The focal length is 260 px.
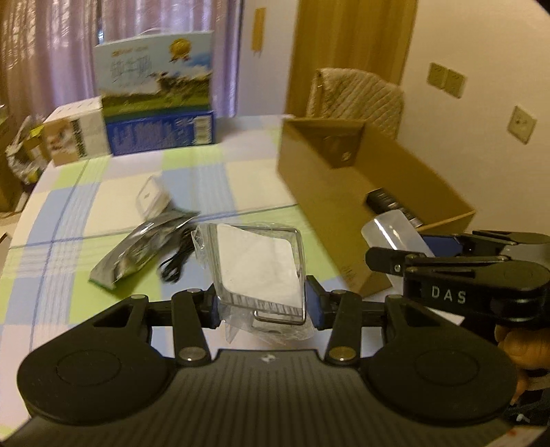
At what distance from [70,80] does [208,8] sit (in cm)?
95.0

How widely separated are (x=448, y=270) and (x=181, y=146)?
63.9 cm

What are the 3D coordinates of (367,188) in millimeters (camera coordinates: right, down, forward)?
(233, -68, 565)

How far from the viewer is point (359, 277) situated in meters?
0.321

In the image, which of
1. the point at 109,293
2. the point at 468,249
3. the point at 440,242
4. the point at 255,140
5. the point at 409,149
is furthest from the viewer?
the point at 409,149

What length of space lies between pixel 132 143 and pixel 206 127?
0.197 m

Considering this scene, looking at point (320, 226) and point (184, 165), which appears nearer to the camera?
point (320, 226)

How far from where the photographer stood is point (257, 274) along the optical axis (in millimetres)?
137

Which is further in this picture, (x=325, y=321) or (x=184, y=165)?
(x=184, y=165)

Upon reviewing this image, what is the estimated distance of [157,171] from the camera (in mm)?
540

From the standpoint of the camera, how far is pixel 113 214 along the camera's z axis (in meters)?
0.427

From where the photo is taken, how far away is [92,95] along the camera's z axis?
1.188 meters

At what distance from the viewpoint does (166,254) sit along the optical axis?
378 millimetres

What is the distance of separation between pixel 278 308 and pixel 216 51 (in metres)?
1.578

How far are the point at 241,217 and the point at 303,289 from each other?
33.1cm

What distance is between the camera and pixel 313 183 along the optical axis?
407 mm

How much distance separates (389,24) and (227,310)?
42.80 inches

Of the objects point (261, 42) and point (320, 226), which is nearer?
point (320, 226)

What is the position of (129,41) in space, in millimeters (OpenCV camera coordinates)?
(-304, -388, 403)

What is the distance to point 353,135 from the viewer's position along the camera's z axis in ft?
1.831

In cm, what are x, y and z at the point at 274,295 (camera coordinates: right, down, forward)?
(0.4, 4.1, 13.2)

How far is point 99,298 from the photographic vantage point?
300 millimetres

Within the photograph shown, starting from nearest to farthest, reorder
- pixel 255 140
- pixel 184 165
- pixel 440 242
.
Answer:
pixel 440 242
pixel 184 165
pixel 255 140
